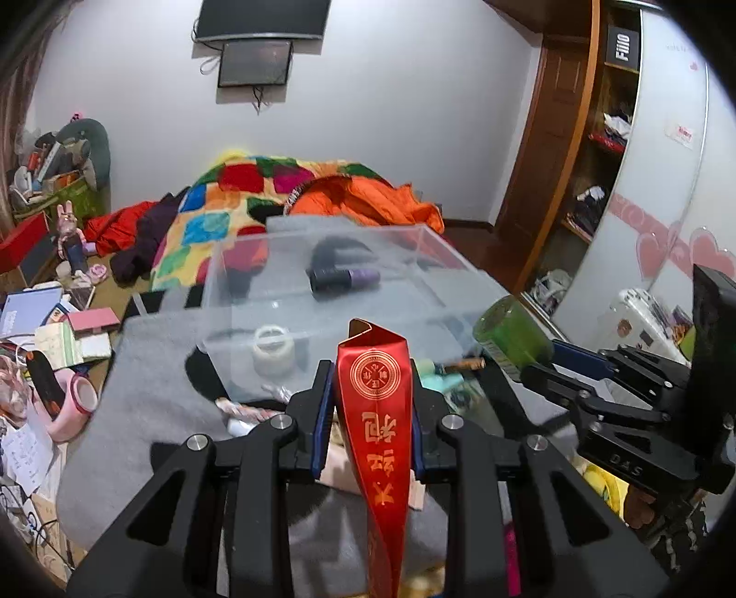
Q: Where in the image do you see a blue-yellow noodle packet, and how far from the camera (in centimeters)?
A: Not found
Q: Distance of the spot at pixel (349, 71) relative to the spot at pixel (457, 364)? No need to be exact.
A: About 180 centimetres
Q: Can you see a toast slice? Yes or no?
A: No
